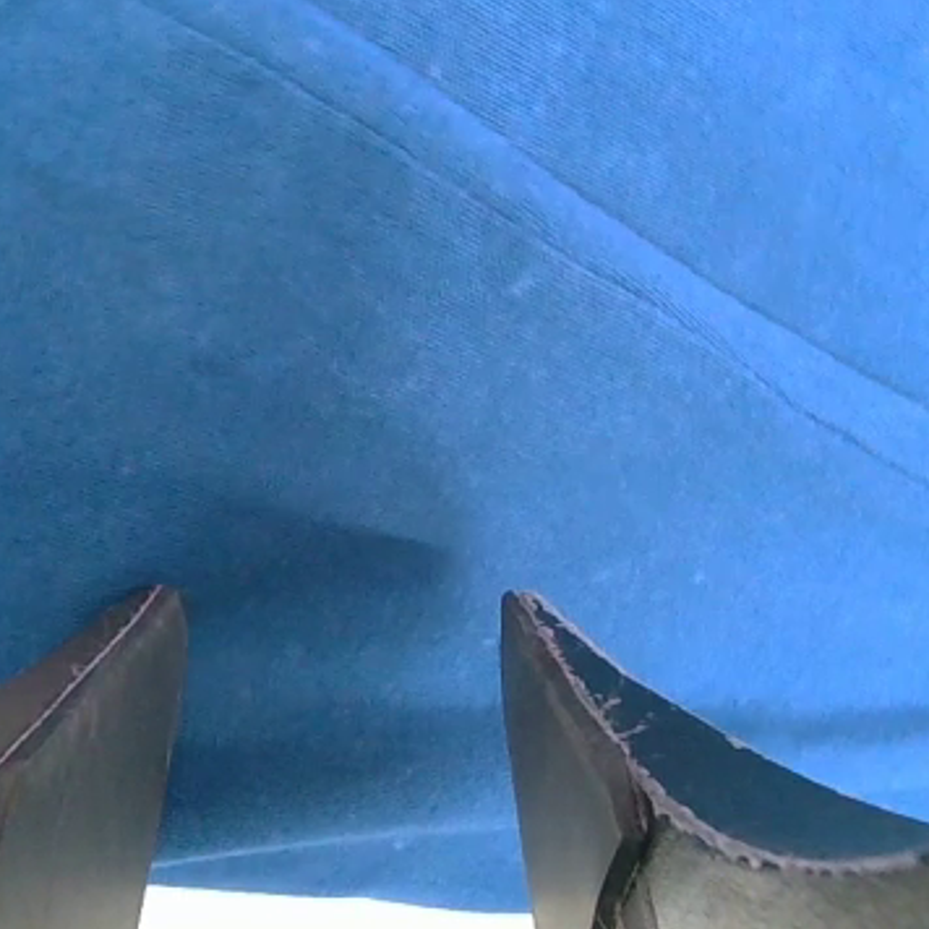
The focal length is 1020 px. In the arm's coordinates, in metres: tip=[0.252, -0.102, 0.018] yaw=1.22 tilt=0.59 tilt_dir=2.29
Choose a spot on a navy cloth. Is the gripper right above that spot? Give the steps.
Navy cloth: pixel (350, 228)
Going straight down, the gripper lands at: (325, 595)
Gap right in the picture ≈ 0.004 m
Gap up in the picture ≈ 0.055 m
Picture right, in the arm's axes = (cos(yaw), sin(yaw)) = (cos(1.22), sin(1.22)) = (0.344, 0.939)
Picture up, in the arm's axes = (-sin(yaw), cos(yaw)) = (-0.939, 0.344)
Move = gap right × picture right + gap up × picture up = 0.004 × (0.344, 0.939) + 0.055 × (-0.939, 0.344) = (-0.050, 0.023) m
Target = tip + move = (0.252, -0.102) + (-0.050, 0.023) = (0.202, -0.079) m
Length of the move = √((-0.050)² + 0.023²) = 0.055 m
Lined up (within 0.02 m)? 0.055 ≥ 0.02, so no
